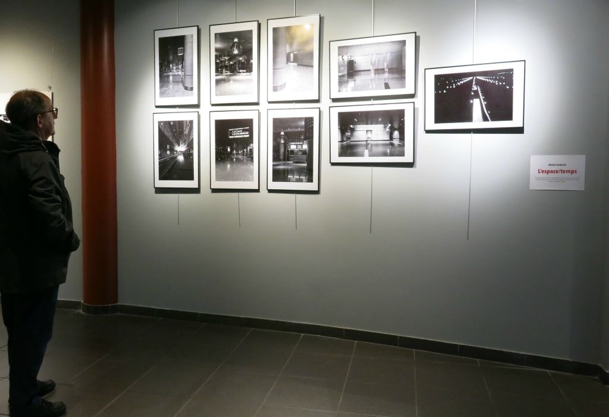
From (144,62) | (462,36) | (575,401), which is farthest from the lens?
(144,62)

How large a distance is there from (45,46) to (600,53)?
4.61 m

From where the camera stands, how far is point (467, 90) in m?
3.02

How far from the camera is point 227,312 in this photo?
377cm

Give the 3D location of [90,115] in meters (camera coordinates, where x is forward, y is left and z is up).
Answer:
(3.89, 1.94, 0.84)

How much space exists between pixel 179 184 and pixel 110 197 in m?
0.72

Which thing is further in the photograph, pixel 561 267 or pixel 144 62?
pixel 144 62

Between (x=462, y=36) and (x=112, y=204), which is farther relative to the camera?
(x=112, y=204)

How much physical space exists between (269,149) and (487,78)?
171cm

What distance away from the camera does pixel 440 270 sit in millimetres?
3191

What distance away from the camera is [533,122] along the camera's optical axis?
2.91 metres

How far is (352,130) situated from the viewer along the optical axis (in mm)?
3318

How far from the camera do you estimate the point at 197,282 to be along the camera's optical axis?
12.6 feet

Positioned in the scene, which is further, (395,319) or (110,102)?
(110,102)

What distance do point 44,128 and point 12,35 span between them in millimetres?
2795

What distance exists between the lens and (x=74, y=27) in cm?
401

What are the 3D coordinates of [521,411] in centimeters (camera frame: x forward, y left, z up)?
(242, -122, -114)

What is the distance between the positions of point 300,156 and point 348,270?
3.26ft

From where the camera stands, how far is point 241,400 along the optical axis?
2.51 m

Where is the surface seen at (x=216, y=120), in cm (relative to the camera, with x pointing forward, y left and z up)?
(366, 75, 75)

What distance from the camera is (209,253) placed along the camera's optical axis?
380 centimetres

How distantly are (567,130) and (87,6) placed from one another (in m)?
4.02

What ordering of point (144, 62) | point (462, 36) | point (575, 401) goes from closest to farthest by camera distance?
point (575, 401) → point (462, 36) → point (144, 62)
